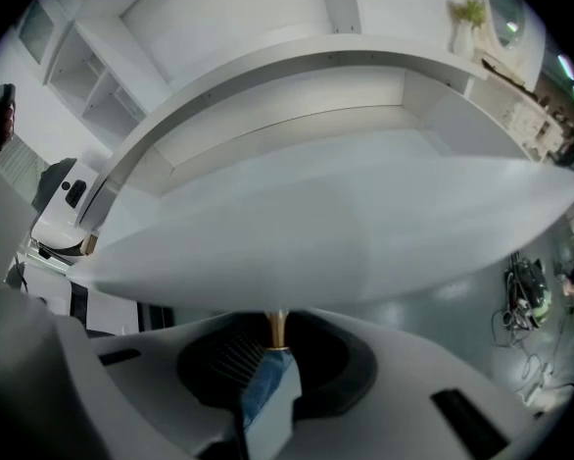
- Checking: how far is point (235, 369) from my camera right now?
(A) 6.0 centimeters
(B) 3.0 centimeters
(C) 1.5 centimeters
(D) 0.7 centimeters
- A
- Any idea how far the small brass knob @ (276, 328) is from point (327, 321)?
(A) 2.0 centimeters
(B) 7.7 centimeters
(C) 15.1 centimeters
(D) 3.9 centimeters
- D
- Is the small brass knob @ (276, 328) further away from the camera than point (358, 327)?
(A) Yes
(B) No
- A
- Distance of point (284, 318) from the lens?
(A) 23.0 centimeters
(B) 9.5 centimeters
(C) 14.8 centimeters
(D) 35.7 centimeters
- B
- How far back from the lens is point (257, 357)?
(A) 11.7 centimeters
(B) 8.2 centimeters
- B
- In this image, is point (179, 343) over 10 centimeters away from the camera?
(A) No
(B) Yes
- A
